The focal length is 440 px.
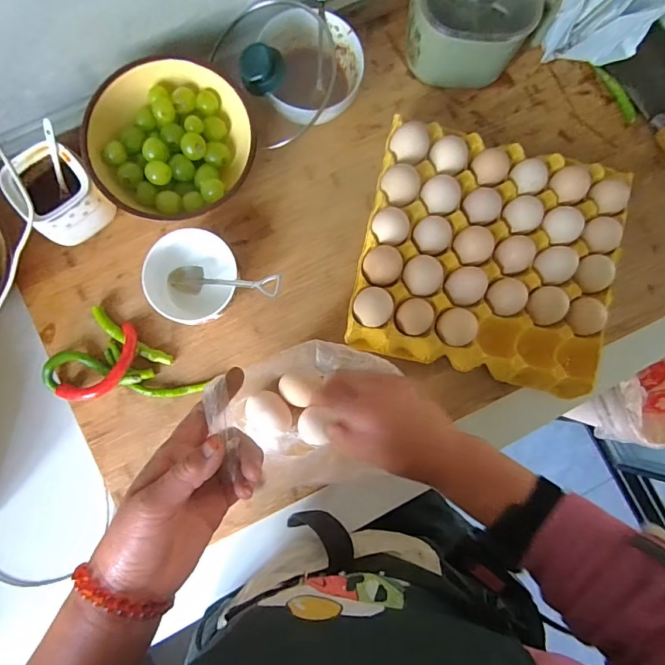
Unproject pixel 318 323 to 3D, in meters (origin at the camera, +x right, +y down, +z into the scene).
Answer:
(-0.017, -0.011, 0.532)

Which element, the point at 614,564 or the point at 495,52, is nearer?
the point at 614,564

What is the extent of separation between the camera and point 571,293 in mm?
524

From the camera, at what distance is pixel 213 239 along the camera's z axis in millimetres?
526

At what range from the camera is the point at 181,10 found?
0.494 meters

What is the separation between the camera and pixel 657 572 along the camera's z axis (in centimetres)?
27.8

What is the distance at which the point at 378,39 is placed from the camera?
0.592 meters

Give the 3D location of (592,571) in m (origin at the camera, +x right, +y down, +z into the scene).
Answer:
(0.176, 0.162, 0.296)

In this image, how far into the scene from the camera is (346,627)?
8.95 inches

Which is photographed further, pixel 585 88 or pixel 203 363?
pixel 585 88

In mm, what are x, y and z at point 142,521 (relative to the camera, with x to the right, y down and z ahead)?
(-119, 119, 273)

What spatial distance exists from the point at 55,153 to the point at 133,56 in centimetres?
14.8

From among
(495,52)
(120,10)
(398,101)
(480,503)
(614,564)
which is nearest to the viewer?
(614,564)

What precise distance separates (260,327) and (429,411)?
0.772 ft

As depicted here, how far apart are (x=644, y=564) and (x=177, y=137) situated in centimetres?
57.5

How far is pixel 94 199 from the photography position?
1.571 feet

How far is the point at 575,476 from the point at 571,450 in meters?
0.081

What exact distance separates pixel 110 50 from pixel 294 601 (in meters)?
0.571

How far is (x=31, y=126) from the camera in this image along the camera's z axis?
517mm

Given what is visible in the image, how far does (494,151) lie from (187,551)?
522 millimetres

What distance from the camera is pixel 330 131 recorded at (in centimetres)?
56.2

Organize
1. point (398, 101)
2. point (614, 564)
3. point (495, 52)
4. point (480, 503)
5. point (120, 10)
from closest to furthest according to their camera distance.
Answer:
point (614, 564)
point (480, 503)
point (120, 10)
point (495, 52)
point (398, 101)
